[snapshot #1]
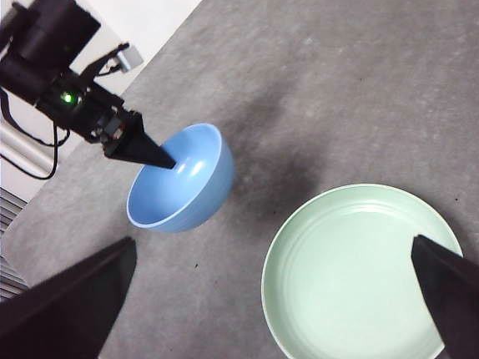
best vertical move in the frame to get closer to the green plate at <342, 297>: down
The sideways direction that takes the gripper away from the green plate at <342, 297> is left.
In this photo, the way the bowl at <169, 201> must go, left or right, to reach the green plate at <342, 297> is right.
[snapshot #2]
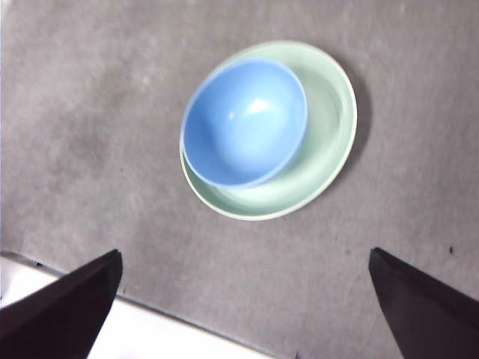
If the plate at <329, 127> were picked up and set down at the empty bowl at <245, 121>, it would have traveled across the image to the left.
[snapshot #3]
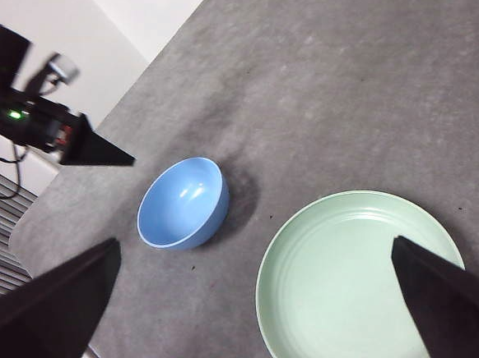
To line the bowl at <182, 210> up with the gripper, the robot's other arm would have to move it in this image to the right.
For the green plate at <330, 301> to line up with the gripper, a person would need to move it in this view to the left.
